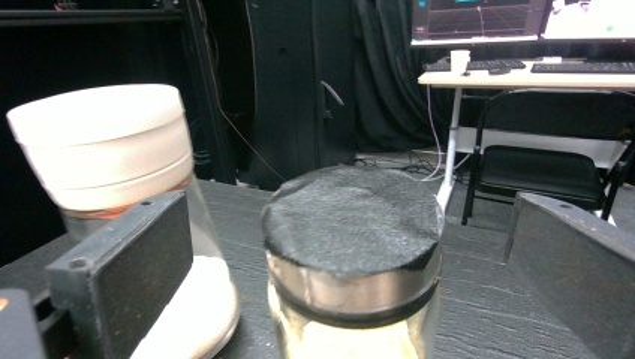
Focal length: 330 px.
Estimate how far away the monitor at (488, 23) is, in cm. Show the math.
Actual size ≈ 58.3 cm
Endpoints: (414, 23), (544, 23)
Size in the image = 544 - 414 = 130 px
Distance = focal length × actual size / size in the image = 330 × 58.3 / 130 = 148.0 cm
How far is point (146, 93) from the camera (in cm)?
13.2
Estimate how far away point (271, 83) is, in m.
1.63
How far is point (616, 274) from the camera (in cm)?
6.2
